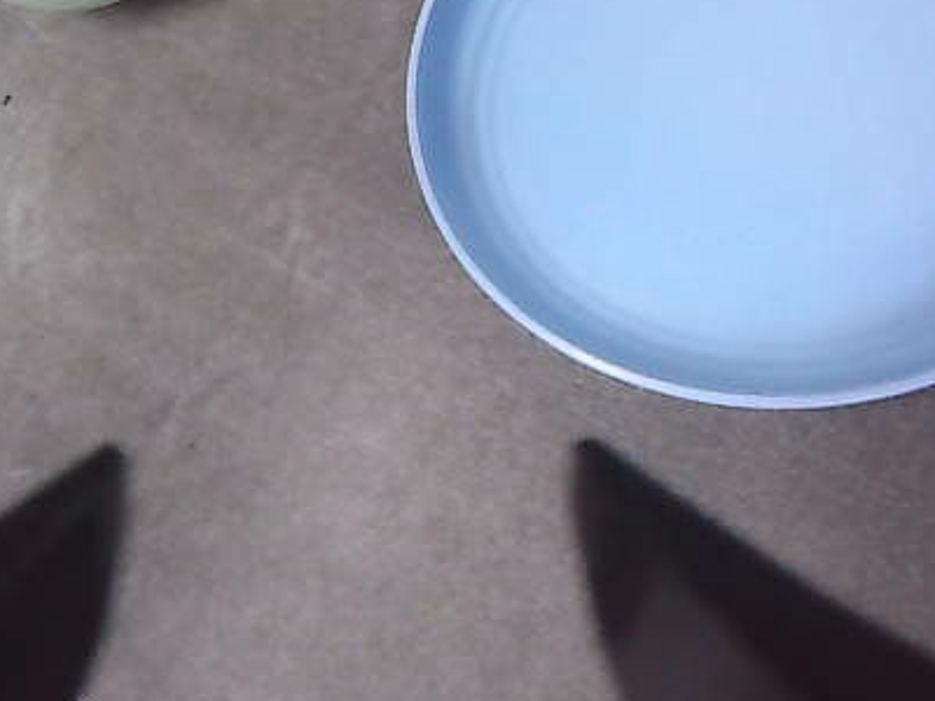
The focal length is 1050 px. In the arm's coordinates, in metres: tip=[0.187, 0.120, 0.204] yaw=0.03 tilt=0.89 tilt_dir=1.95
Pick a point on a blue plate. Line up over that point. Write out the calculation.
Blue plate: at (742, 64)
Where the gripper would land: (614, 620)
Error right in the image ≈ 0.055 m
Error up in the image ≈ 0.153 m
Image right, in the arm's axes = (cos(yaw), sin(yaw)) = (cos(0.03), sin(0.03)) = (1.000, 0.030)
Image up, in the arm's axes = (-sin(yaw), cos(yaw)) = (-0.030, 1.000)
Move = error right × image right + error up × image up = 0.055 × (1.000, 0.030) + 0.153 × (-0.030, 1.000) = (0.050, 0.155) m
Target = tip + move = (0.187, 0.120) + (0.050, 0.155) = (0.237, 0.275) m
Length of the move = √(0.050² + 0.155²) = 0.163 m
Lined up before the move (within 0.02 m)? 0.163 ≥ 0.02, so no
